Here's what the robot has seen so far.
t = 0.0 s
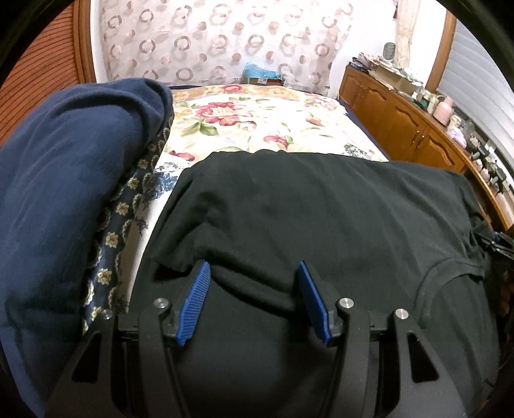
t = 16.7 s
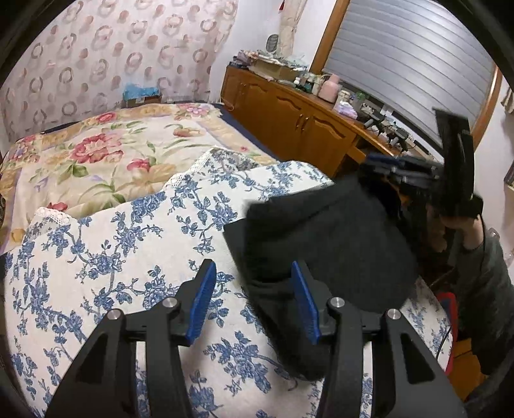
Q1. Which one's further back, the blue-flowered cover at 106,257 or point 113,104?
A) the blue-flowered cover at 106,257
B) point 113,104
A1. B)

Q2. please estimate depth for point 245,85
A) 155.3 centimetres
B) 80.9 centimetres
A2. A)

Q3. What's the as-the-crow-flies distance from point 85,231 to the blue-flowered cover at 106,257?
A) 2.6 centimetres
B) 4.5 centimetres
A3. B)

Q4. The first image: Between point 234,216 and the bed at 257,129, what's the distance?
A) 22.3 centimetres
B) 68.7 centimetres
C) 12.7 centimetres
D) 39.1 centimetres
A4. B)

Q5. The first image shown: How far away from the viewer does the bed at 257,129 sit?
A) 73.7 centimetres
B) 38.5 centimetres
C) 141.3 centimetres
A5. A)

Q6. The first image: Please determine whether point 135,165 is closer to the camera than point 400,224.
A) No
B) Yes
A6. B)

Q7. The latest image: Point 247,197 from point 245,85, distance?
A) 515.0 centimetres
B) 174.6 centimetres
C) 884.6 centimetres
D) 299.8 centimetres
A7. B)

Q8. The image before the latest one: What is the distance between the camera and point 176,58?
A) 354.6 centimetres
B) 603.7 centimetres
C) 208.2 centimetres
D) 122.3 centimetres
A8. D)

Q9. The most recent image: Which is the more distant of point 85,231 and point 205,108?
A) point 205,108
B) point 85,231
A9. A)

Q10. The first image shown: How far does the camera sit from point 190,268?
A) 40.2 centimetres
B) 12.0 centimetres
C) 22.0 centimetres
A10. B)

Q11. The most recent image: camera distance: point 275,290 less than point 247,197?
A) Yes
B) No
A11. A)

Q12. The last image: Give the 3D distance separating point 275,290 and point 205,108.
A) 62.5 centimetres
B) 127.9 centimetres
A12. B)

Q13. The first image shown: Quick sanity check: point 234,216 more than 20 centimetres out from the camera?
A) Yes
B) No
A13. B)

